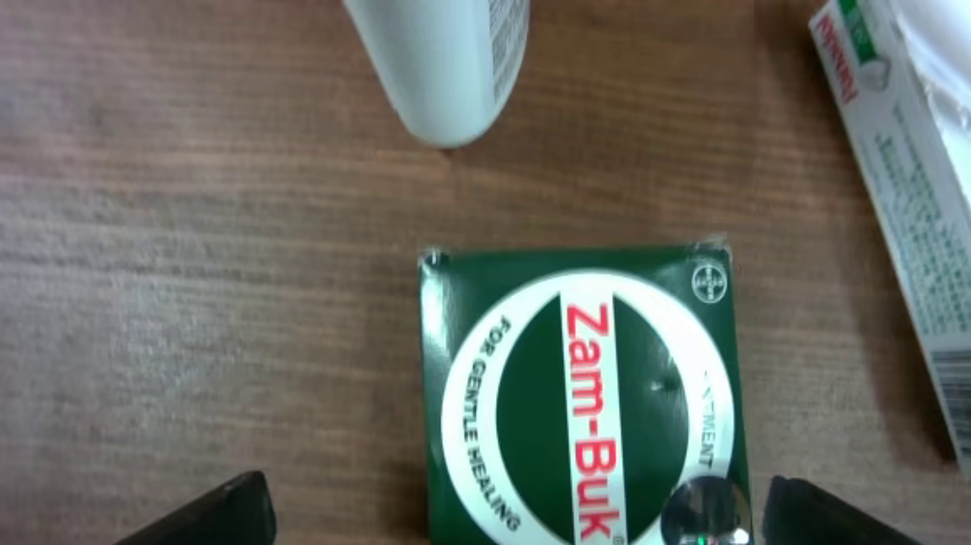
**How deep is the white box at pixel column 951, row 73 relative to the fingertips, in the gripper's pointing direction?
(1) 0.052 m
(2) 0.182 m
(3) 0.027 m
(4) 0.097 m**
1

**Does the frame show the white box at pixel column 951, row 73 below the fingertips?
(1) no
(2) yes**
1

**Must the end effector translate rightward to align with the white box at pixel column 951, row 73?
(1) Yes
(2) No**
1

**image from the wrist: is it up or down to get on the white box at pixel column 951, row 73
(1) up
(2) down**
1

